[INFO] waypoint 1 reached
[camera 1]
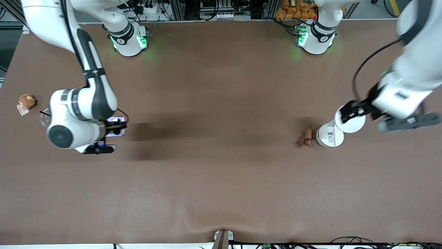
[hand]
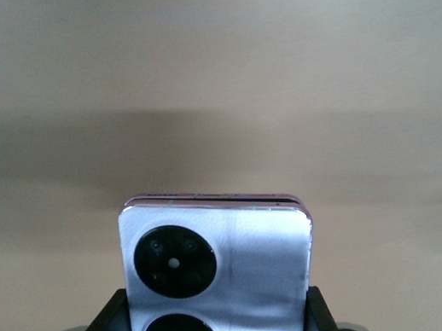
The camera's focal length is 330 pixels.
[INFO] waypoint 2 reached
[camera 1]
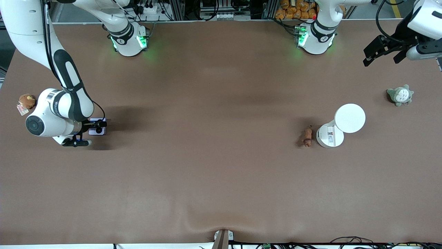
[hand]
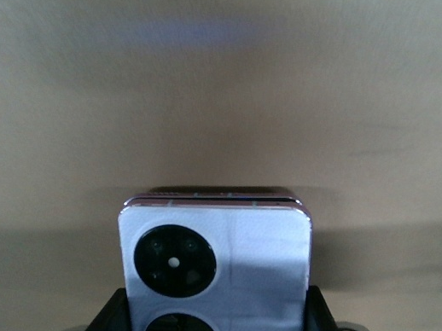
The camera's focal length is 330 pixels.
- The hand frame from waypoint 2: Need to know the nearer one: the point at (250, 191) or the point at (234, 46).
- Of the point at (234, 46) and the point at (250, 191), the one nearer the lens is the point at (234, 46).
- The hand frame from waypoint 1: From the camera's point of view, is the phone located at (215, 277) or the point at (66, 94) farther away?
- Of the point at (66, 94) and the phone located at (215, 277), the more remote from the camera is the point at (66, 94).
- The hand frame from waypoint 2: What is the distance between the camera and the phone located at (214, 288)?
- The phone located at (214, 288) has a depth from the camera of 0.12 m.
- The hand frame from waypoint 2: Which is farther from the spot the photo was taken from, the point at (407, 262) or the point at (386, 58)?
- Of the point at (407, 262) and the point at (386, 58), the more distant from the viewpoint is the point at (407, 262).
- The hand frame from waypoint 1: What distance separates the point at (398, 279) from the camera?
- The camera depth at the point at (398, 279) is 0.35 m.
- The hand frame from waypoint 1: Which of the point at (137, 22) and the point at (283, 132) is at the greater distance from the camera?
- Of the point at (137, 22) and the point at (283, 132), the more distant from the viewpoint is the point at (283, 132).
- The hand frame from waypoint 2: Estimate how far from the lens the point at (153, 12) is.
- The camera sees the point at (153, 12) at a depth of 0.11 m.
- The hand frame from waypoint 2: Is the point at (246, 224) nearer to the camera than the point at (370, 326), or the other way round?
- Looking at the point at (370, 326) and the point at (246, 224), what sits nearer the lens is the point at (246, 224).
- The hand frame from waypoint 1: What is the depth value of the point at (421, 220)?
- From the lens, the point at (421, 220) is about 0.31 m away.
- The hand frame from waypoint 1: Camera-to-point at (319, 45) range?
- The point at (319, 45) appears at a camera distance of 0.23 m.
